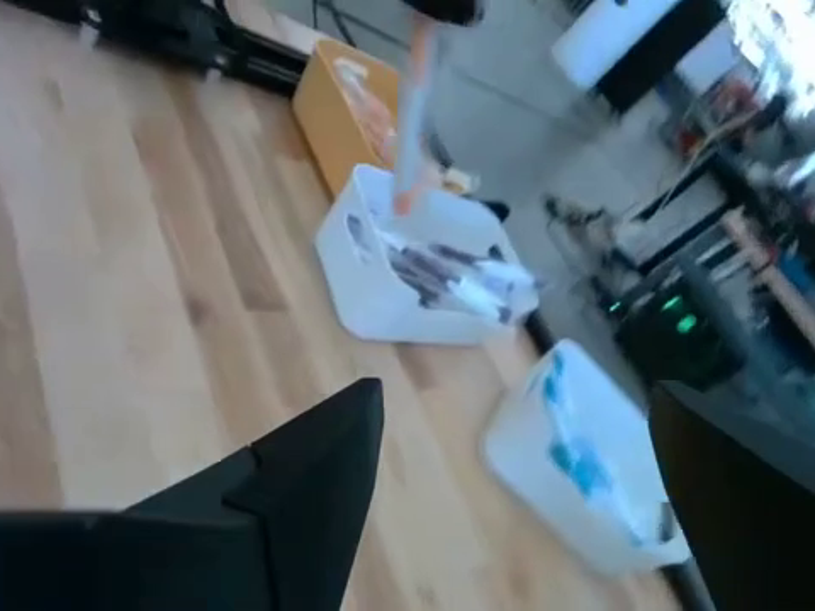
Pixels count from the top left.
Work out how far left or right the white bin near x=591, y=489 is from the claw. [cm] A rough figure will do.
Roughly 10 cm to the right for the white bin near x=591, y=489.
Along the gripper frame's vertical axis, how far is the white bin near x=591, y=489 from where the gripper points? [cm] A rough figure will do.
In the gripper's frame, the vertical correction needed to align with the white bin near x=591, y=489 is 26 cm down.
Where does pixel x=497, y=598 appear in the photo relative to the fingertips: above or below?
Pixel x=497, y=598 appears below the fingertips in the photo.
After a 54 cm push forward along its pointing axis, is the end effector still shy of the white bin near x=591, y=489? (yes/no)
No
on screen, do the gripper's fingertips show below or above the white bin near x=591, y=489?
In the shot, the gripper's fingertips are above the white bin near x=591, y=489.
